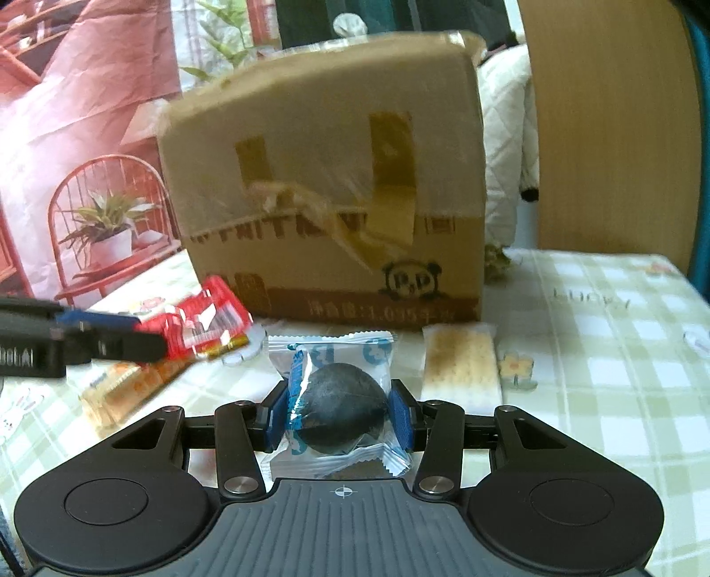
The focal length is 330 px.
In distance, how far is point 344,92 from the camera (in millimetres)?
188

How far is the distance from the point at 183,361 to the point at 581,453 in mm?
299

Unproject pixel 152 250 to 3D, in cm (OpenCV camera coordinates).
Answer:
(-59.6, -18.3, 93.0)

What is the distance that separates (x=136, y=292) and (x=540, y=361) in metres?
0.570

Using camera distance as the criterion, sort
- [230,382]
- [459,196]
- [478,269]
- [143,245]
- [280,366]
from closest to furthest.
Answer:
[280,366], [459,196], [478,269], [230,382], [143,245]

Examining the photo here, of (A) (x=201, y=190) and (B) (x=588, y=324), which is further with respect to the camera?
(A) (x=201, y=190)

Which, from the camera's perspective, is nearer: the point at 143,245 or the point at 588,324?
the point at 588,324

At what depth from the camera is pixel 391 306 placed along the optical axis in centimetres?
26.9

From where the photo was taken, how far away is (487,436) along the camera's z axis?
3.13 inches

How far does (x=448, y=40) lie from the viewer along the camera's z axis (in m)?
0.149

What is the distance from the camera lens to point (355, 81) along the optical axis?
18.2 centimetres

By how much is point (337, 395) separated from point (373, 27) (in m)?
1.997

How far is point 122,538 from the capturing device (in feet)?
0.113

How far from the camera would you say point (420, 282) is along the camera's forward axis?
0.247m

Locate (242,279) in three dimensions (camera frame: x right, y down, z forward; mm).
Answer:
(-96, -28, 321)

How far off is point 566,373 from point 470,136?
176 mm

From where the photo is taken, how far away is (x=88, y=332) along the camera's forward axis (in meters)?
0.111

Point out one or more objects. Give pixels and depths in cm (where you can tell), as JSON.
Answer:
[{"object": "box", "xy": [323, 187], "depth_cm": 23.4}, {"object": "orange biscuit pack", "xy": [119, 391], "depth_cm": 22.3}, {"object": "cracker packet", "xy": [459, 364], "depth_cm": 20.3}, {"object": "checked tablecloth", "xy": [599, 355], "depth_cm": 19.8}, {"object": "dark round snack", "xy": [339, 413], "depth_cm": 11.8}, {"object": "wooden panel", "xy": [608, 124]}]
